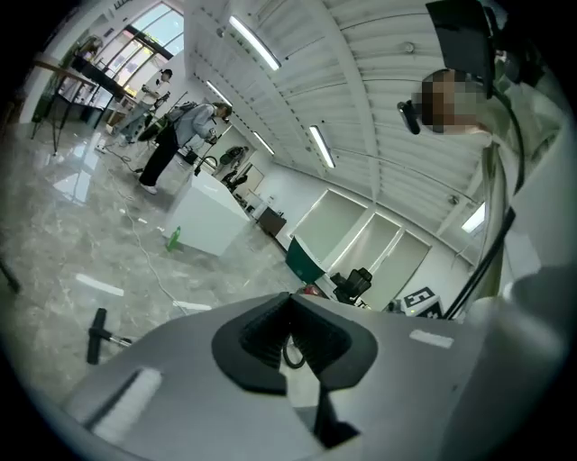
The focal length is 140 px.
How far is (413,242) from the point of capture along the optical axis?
2638 mm

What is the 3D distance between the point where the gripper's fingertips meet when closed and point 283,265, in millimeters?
2985

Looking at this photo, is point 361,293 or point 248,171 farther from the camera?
point 248,171

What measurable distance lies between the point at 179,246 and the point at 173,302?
0.633 m

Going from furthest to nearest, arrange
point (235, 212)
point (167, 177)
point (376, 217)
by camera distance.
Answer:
1. point (376, 217)
2. point (167, 177)
3. point (235, 212)

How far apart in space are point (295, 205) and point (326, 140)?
89.80 inches

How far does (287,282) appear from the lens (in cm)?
229.4

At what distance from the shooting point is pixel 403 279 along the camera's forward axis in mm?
2510

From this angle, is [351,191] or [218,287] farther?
[351,191]

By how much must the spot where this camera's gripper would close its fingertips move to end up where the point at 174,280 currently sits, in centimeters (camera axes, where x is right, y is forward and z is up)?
(-82.4, 66.5, -31.7)

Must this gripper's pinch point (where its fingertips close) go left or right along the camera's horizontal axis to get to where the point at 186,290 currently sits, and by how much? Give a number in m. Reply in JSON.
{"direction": "left", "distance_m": 0.739}

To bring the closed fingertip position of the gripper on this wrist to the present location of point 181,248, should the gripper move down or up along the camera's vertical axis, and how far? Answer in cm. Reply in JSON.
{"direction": "down", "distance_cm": 12.9}

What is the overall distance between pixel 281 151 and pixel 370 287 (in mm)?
5429

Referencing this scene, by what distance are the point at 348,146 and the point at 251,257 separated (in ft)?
9.619

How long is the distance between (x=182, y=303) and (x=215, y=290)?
1.131 feet

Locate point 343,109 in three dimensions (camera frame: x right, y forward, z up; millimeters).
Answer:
(937, 1756, 2022)

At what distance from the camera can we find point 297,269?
2.985 metres

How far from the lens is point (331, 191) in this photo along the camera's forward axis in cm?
422.5

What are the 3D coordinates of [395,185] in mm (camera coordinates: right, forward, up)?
(2245, 2353, 927)

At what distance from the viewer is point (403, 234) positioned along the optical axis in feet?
9.276

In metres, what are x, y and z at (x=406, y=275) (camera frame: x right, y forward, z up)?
(2.752, 2.501, -1.100)

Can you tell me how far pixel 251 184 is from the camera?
5.527 m

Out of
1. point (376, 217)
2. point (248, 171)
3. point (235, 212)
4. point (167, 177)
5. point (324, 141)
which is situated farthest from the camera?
point (248, 171)

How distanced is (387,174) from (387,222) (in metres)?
1.399

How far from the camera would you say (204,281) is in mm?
1005

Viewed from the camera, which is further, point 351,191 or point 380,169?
point 351,191

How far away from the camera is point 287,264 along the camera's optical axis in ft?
10.357
